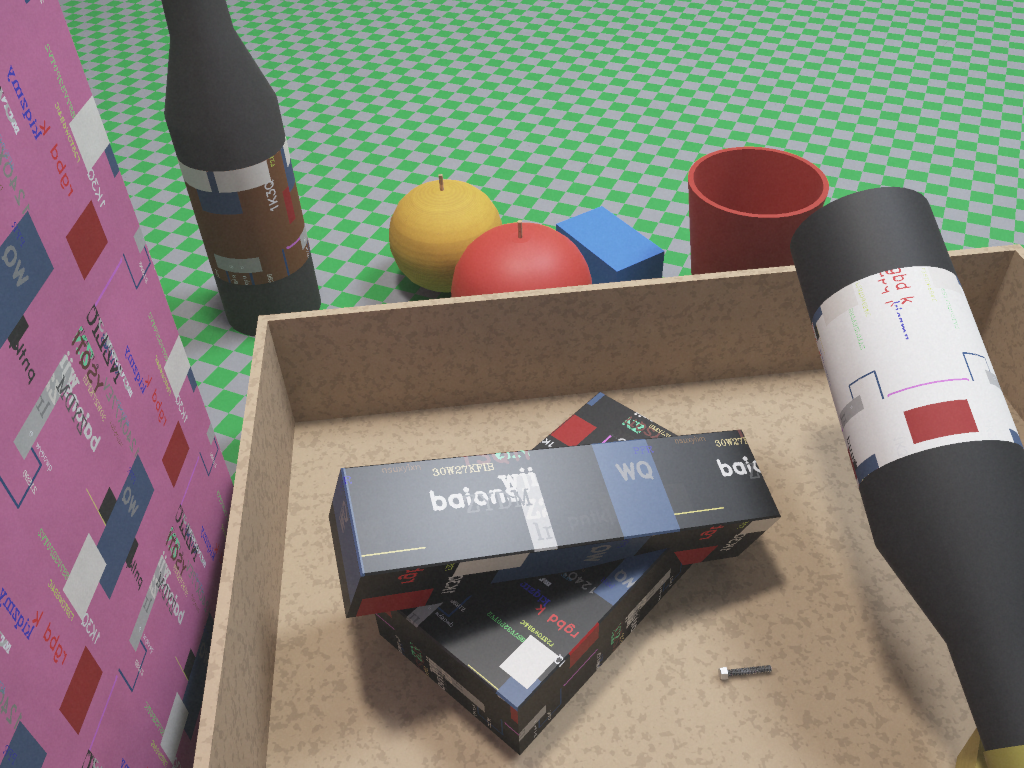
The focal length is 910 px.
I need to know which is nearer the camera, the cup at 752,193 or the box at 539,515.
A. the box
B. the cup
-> A
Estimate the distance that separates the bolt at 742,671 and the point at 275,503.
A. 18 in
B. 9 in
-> B
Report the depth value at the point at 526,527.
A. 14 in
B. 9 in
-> A
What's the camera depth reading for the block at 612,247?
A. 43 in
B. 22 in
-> B
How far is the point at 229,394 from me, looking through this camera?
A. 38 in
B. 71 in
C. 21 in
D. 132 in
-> C
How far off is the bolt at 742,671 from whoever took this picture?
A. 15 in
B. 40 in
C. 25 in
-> A
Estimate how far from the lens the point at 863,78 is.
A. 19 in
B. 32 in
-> B
